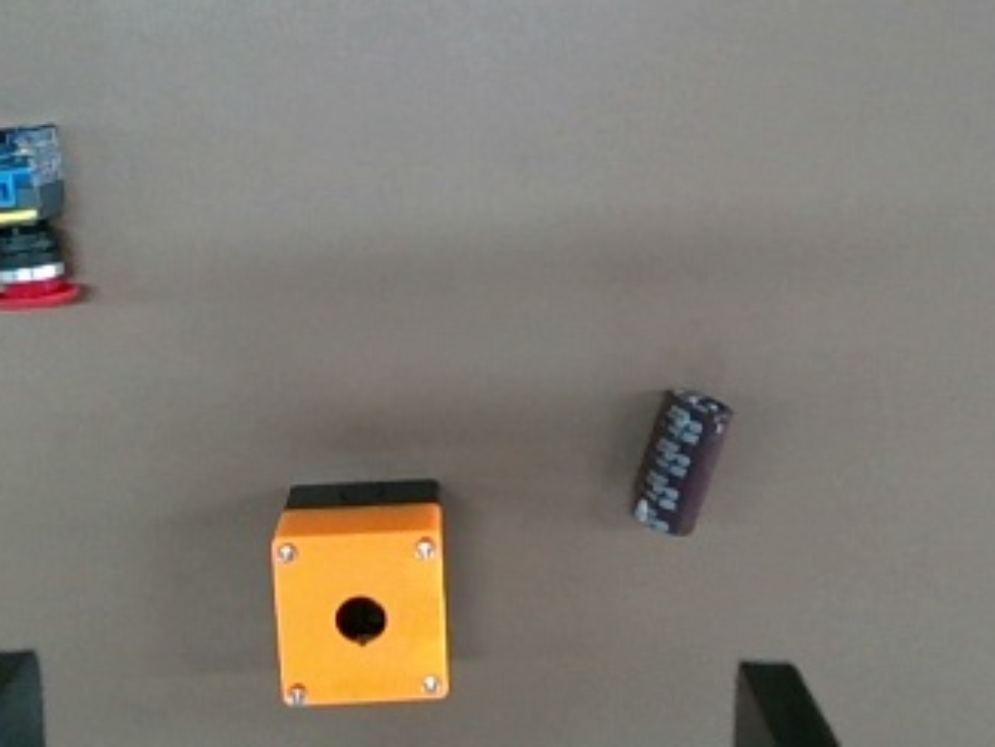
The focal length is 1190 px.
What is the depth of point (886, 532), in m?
0.578
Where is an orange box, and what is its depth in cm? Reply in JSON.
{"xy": [358, 547], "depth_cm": 50.2}
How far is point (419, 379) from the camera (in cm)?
55.3
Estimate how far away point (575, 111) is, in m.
0.532
